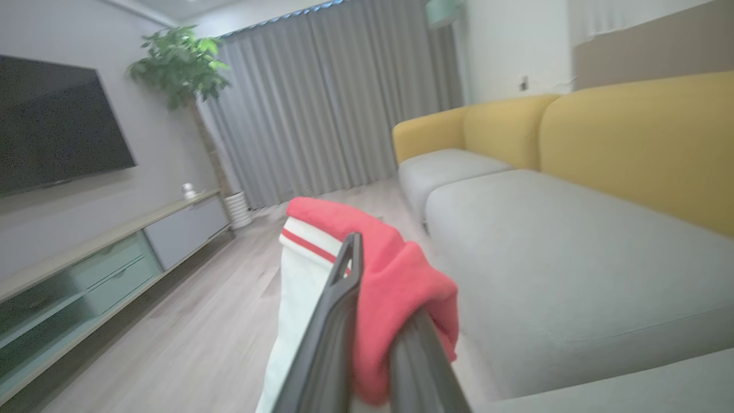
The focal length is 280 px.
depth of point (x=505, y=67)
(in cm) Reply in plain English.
Depth: 220 centimetres.
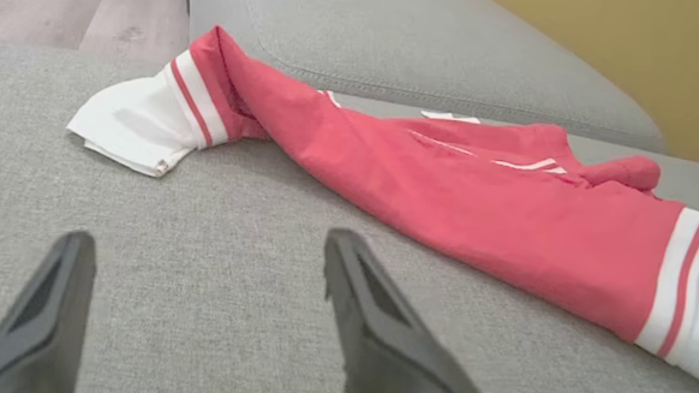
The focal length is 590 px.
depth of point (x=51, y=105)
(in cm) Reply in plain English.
Depth: 32 centimetres.
